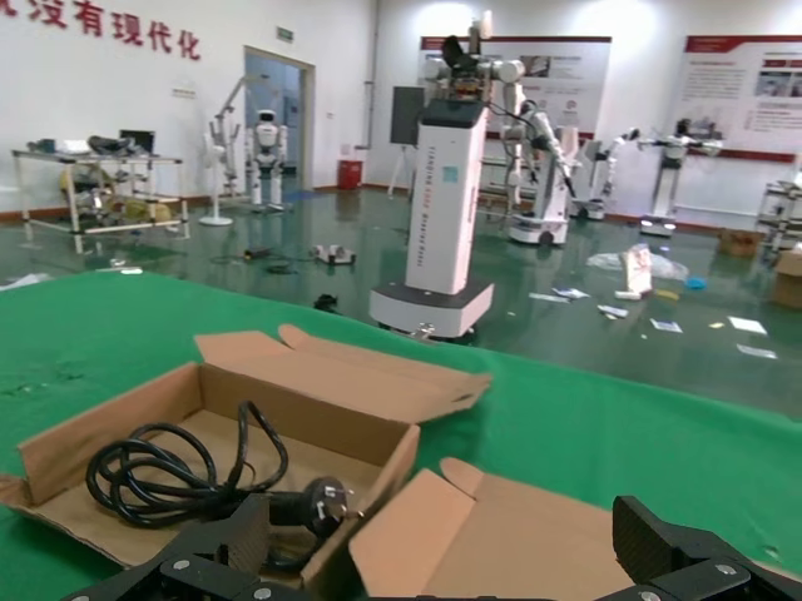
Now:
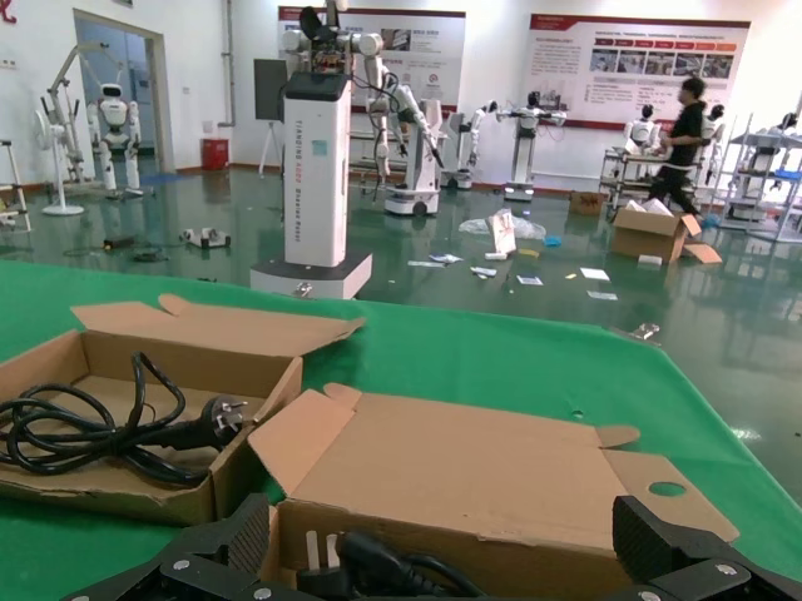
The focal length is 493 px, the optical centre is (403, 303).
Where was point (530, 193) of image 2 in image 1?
[671, 228]
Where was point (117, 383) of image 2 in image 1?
[226, 423]
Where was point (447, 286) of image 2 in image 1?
[570, 323]
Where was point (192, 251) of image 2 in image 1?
[319, 266]
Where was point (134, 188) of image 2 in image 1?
[276, 204]
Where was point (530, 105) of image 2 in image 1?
[678, 134]
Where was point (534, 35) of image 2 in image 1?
[689, 59]
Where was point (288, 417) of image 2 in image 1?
[399, 511]
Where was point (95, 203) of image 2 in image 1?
[242, 216]
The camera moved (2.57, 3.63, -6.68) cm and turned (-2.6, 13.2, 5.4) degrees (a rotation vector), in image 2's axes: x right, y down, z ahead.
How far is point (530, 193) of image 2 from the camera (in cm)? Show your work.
In image 1: (671, 228)
Lens distortion: small
Corrected for the turn = (671, 228) rotated by (2.6, -13.2, -5.4) degrees = (532, 195)
Parallax in x = 532 - 530 = 2 px, too small to triangulate
Depth by eye ~ 657.2 cm
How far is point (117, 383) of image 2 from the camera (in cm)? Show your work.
In image 1: (226, 423)
Lens distortion: small
Corrected for the turn = (226, 423) rotated by (2.6, -13.2, -5.4) degrees = (100, 436)
Parallax in y = 436 - 383 = 53 px
Pixels from centre = 436 - 303 = 133 px
Depth = (focal length * move down - pixels from centre * move ahead) / parallax = (493 * 3.63 - 133 * (-6.68)) / 53 = (1789.59 - (-888.44)) / 53 = 2678.03 / 53 = 50.5 cm
